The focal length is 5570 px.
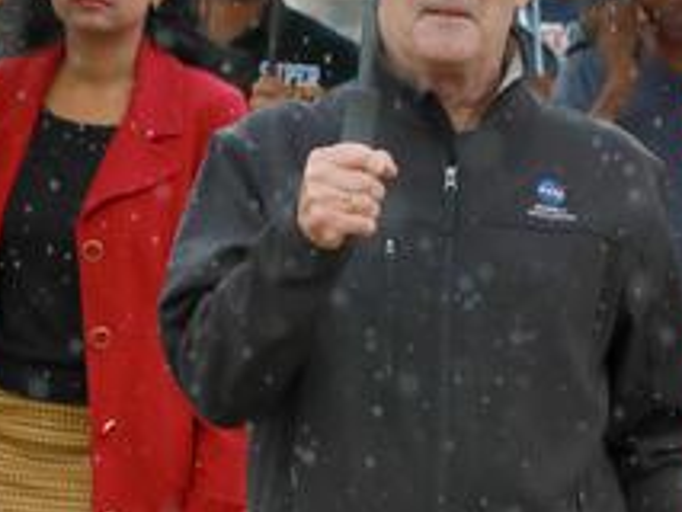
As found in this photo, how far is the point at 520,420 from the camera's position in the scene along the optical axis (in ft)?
27.5

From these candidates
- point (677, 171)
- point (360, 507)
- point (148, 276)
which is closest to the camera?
point (360, 507)

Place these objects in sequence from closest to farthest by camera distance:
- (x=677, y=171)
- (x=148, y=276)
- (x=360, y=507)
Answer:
(x=360, y=507), (x=148, y=276), (x=677, y=171)

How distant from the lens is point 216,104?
12024mm

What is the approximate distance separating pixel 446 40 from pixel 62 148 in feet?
11.9

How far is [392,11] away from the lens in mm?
8527

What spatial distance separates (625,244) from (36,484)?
3.55 metres

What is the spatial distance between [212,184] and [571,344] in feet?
1.99

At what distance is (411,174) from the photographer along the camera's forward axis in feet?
27.7

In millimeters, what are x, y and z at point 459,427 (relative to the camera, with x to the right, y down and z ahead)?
(177, 256, 8327)

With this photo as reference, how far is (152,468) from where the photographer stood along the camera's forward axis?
1171cm

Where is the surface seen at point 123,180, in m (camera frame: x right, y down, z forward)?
(-0.46, -0.16, 11.80)

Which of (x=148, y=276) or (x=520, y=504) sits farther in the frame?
(x=148, y=276)

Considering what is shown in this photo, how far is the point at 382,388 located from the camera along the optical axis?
27.4 feet

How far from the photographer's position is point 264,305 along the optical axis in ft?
26.1

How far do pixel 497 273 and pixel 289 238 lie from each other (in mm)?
635

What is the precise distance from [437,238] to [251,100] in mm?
5217

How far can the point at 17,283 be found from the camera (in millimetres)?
11916

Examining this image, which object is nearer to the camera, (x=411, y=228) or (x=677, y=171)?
(x=411, y=228)

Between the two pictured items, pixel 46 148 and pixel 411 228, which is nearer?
pixel 411 228

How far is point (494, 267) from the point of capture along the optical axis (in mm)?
8410

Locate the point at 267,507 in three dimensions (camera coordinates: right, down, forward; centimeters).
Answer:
(-11, 38, 849)

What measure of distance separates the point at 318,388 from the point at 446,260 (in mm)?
272
